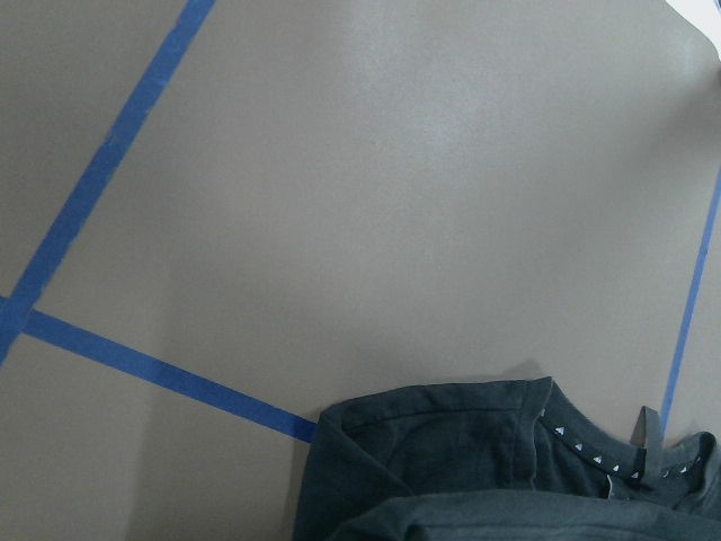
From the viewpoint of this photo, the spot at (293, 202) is 26 centimetres away.
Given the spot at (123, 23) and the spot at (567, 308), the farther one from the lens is the spot at (567, 308).
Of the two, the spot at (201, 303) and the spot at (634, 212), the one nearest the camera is the spot at (201, 303).
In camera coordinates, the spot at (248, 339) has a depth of 25 centimetres.
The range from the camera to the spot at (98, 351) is 22 centimetres.
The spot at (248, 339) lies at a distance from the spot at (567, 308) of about 21 centimetres.
